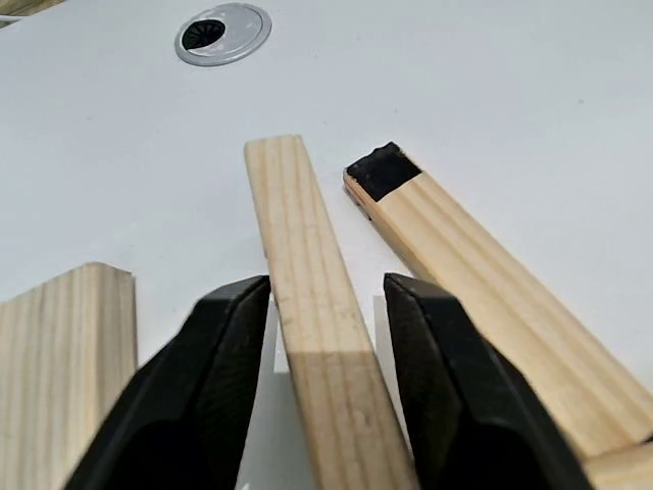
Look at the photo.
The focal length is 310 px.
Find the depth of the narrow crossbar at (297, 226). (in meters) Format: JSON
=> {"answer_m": 0.098}
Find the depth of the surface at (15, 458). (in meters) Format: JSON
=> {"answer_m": 0.085}
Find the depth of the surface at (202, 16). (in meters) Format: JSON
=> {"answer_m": 0.198}
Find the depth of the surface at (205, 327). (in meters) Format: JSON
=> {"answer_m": 0.070}
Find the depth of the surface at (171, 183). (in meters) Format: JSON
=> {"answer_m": 0.142}
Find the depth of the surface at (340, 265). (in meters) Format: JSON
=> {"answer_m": 0.090}
